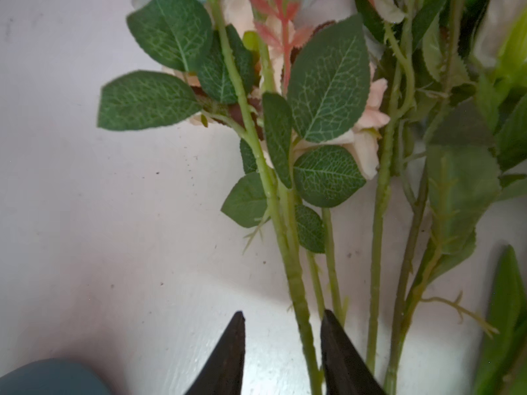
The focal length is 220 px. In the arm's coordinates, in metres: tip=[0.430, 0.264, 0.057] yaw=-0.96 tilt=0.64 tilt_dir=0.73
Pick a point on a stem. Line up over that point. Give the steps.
Stem: at (334, 288)
Where the gripper would land: (288, 296)
Gap right in the picture ≈ 0.028 m
Gap up in the picture ≈ 0.006 m
Picture right, in the arm's axes = (cos(yaw), sin(yaw)) = (cos(-0.96), sin(-0.96)) = (0.574, -0.819)
Picture up, in the arm's axes = (-sin(yaw), cos(yaw)) = (0.819, 0.574)
Move = gap right × picture right + gap up × picture up = 0.028 × (0.574, -0.819) + 0.006 × (0.819, 0.574) = (0.021, -0.019) m
Target = tip + move = (0.430, 0.264) + (0.021, -0.019) = (0.451, 0.245) m
Distance to move = √(0.021² + (-0.019)²) = 0.028 m
Lined up already (within 0.02 m)? 0.028 ≥ 0.02, so no
